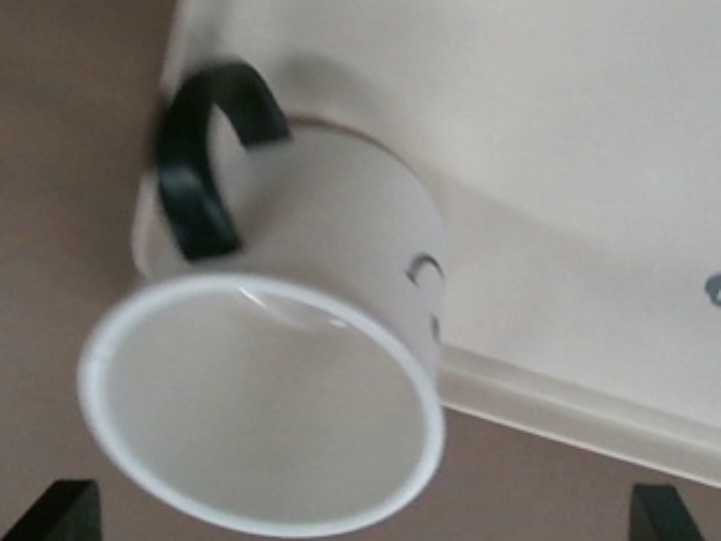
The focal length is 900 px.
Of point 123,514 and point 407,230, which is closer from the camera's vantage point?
point 407,230

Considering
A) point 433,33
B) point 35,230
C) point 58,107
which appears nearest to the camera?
point 433,33

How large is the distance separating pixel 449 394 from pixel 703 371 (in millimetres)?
93

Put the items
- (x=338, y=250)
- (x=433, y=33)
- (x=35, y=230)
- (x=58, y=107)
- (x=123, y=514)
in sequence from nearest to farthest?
(x=338, y=250) → (x=433, y=33) → (x=58, y=107) → (x=35, y=230) → (x=123, y=514)

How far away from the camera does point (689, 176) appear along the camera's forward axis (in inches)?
10.82

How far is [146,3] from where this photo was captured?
26.6 cm

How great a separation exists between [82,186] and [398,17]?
0.418 feet

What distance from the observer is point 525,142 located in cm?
27.6

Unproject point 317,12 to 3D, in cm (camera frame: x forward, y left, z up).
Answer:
(25.9, 1.2, 7.6)

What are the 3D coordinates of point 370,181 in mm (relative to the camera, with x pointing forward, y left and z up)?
(263, -3, 27)

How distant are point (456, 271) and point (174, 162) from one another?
0.412 feet

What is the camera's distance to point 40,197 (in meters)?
0.32

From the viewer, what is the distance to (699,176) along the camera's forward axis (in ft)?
0.90

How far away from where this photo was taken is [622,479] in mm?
364

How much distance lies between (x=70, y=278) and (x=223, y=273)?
14.3 cm

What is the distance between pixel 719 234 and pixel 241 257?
0.16m

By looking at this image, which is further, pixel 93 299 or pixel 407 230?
pixel 93 299

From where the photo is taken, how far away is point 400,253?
246 millimetres

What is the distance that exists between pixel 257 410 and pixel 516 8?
0.14 m

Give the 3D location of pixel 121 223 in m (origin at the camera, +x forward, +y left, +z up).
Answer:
(0.319, 0.083, 0.017)

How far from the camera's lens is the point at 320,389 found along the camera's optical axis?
291 mm

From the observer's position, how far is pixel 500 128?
10.79 inches
